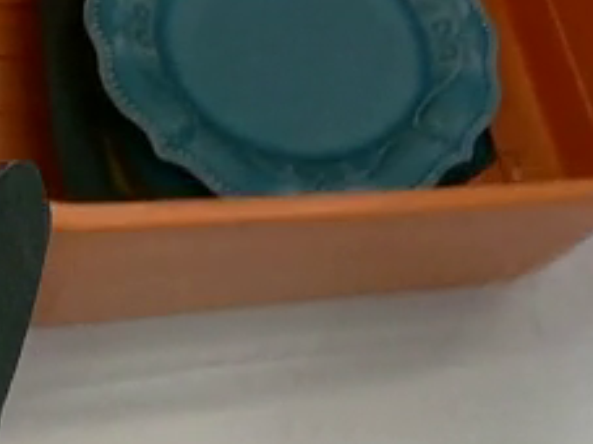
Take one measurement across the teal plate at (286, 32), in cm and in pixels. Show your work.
Physical size ≈ 20.0 cm
Edges: (93, 40), (490, 23)
Apparent size = √((490 - 93)² + (40 - 23)²) = 397 px
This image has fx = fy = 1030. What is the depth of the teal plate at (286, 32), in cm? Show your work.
Depth = focal length × physical size / apparent size = 1030 × 20.0 / 397 = 51.9 cm
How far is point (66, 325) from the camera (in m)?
0.47
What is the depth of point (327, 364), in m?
0.50
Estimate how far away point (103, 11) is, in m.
0.47
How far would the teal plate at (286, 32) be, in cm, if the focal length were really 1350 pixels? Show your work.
Depth = focal length × physical size / apparent size = 1350 × 20.0 / 397 = 68.0 cm
